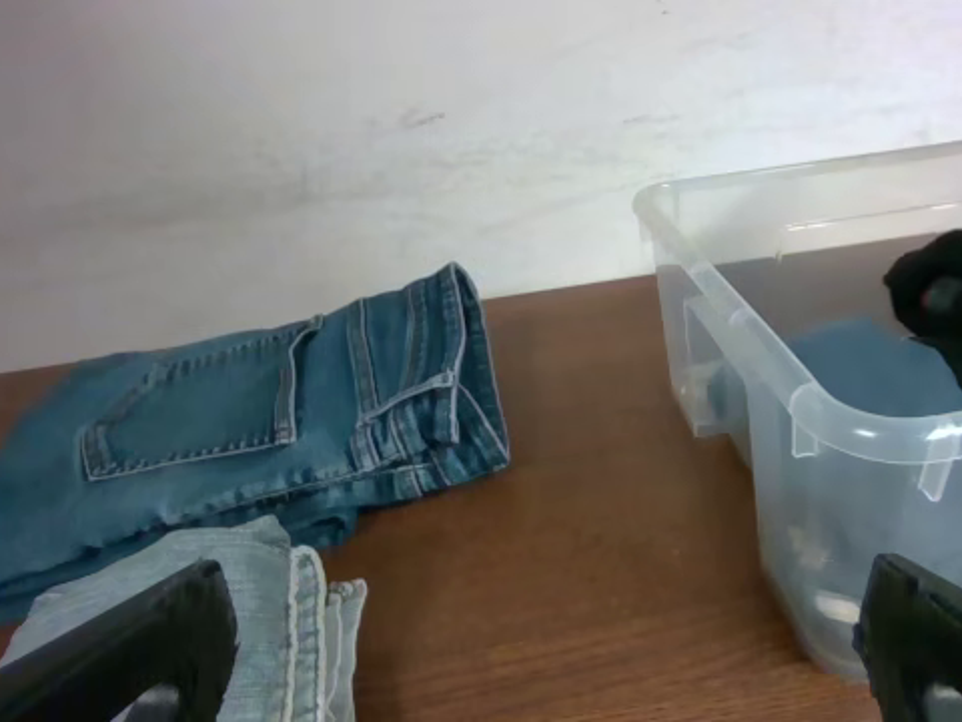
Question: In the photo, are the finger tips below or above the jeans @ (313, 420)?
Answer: below

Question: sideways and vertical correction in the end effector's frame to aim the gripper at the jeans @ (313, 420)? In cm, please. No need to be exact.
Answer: 14 cm to the left, 13 cm down

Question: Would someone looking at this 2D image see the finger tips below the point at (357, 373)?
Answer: yes

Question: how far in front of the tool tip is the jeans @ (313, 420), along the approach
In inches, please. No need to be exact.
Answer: 10 in

